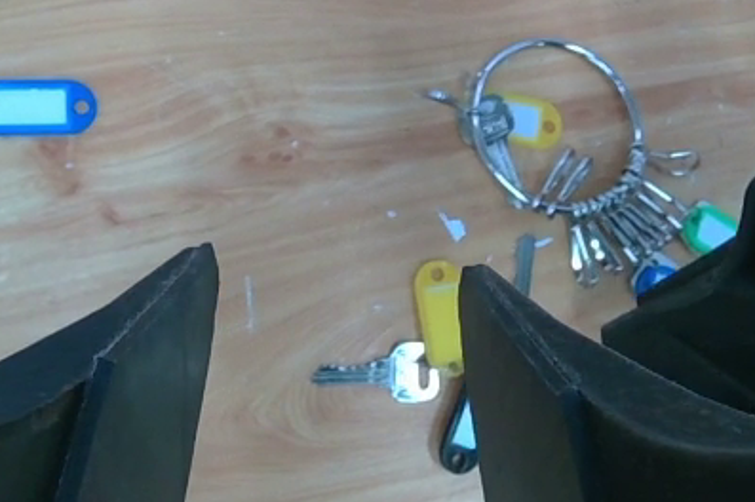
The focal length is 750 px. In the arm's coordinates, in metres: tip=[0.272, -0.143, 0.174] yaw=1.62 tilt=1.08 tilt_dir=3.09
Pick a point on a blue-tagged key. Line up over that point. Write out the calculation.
Blue-tagged key: at (4, 96)
Where the gripper would land: (270, 302)
Error right in the image: about -0.109 m
Error up in the image: about 0.078 m
Image right, in the arm's axes = (cos(yaw), sin(yaw)) = (cos(1.62), sin(1.62)) = (-0.049, 0.999)
Image up, in the arm's axes = (-sin(yaw), cos(yaw)) = (-0.999, -0.049)
Move = error right * image right + error up * image up = -0.109 * (-0.049, 0.999) + 0.078 * (-0.999, -0.049) = (-0.073, -0.113) m
Target = tip + move = (0.272, -0.143) + (-0.073, -0.113) = (0.199, -0.256) m
Distance to move = sqrt((-0.073)^2 + (-0.113)^2) = 0.135 m
Lined up already (within 0.02 m)? 0.135 >= 0.02, so no
